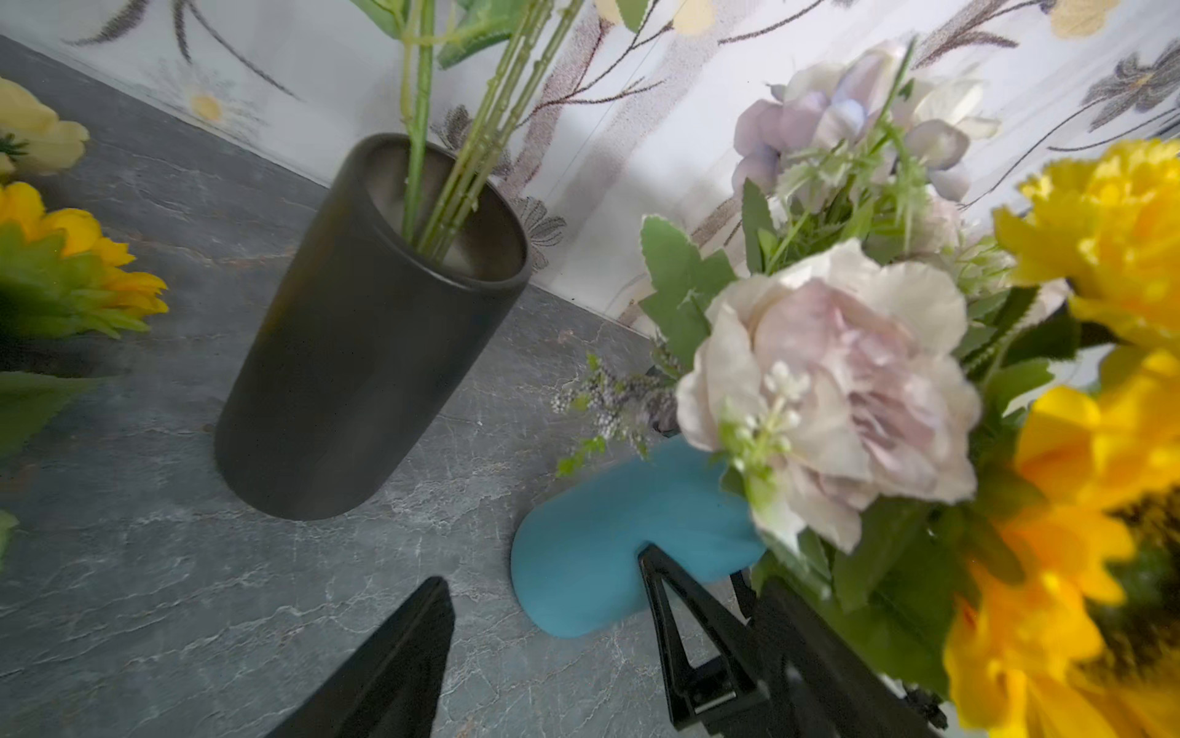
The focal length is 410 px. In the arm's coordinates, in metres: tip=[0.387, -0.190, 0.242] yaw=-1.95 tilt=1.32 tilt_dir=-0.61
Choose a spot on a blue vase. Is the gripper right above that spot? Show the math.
Blue vase: pixel (657, 500)
Spot straight below the gripper: (318, 702)
Gap right in the image ≈ 0.094 m
Gap up in the image ≈ 0.075 m
Image right, in the arm's axes = (cos(yaw), sin(yaw)) = (cos(-1.95), sin(-1.95)) = (-0.370, -0.929)
Image up, in the arm's axes = (-sin(yaw), cos(yaw)) = (0.929, -0.370)
Move = gap right × image right + gap up × image up = 0.094 × (-0.370, -0.929) + 0.075 × (0.929, -0.370) = (0.035, -0.115) m
Target = tip + move = (0.387, -0.190) + (0.035, -0.115) = (0.422, -0.305) m
Length of the move = √(0.035² + (-0.115)²) = 0.120 m
Lined up (within 0.02 m)? 0.120 ≥ 0.02, so no
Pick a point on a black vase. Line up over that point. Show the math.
Black vase: pixel (378, 326)
Spot straight below the gripper: (318, 702)
Gap right in the image ≈ -0.063 m, after correcting for the viewing angle (in raw pixels, the point is right of the landing spot)
Gap up in the image ≈ 0.083 m
Image right, in the arm's axes = (cos(yaw), sin(yaw)) = (cos(-1.95), sin(-1.95)) = (-0.370, -0.929)
Image up, in the arm's axes = (-sin(yaw), cos(yaw)) = (0.929, -0.370)
Move = gap right × image right + gap up × image up = -0.063 × (-0.370, -0.929) + 0.083 × (0.929, -0.370) = (0.100, 0.028) m
Target = tip + move = (0.387, -0.190) + (0.100, 0.028) = (0.487, -0.162) m
Length of the move = √(0.100² + 0.028²) = 0.104 m
Lined up before the move (within 0.02 m)? 0.104 ≥ 0.02, so no
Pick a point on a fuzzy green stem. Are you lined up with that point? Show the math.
Fuzzy green stem: pixel (415, 129)
Spot straight below the gripper: (318, 702)
Gap right in the image ≈ -0.084 m, after correcting for the viewing angle (in raw pixels, the point is right of the landing spot)
Gap up in the image ≈ 0.132 m
Image right, in the arm's axes = (cos(yaw), sin(yaw)) = (cos(-1.95), sin(-1.95)) = (-0.370, -0.929)
Image up, in the arm's axes = (-sin(yaw), cos(yaw)) = (0.929, -0.370)
Move = gap right × image right + gap up × image up = -0.084 × (-0.370, -0.929) + 0.132 × (0.929, -0.370) = (0.154, 0.029) m
Target = tip + move = (0.387, -0.190) + (0.154, 0.029) = (0.541, -0.161) m
Length of the move = √(0.154² + 0.029²) = 0.157 m
Lined up (within 0.02 m)? 0.157 ≥ 0.02, so no
